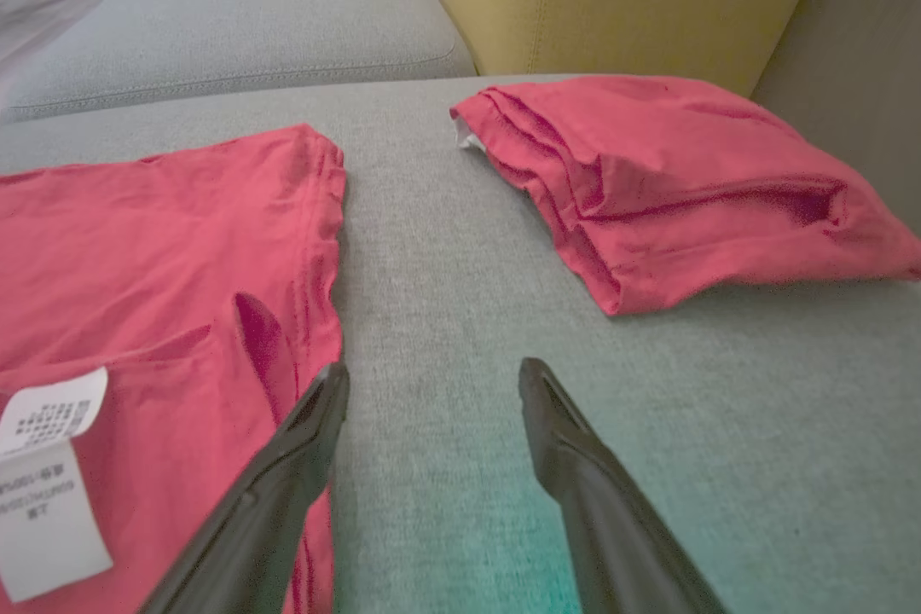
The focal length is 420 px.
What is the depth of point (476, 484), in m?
0.119
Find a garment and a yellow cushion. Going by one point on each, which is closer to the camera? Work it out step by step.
Garment: pixel (93, 256), depth ≈ 16.7 cm
Yellow cushion: pixel (614, 33), depth ≈ 39.7 cm
Comparison: 16.7 < 39.7
Closer to the camera: garment
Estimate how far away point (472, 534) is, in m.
0.112
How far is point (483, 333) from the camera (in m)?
0.149
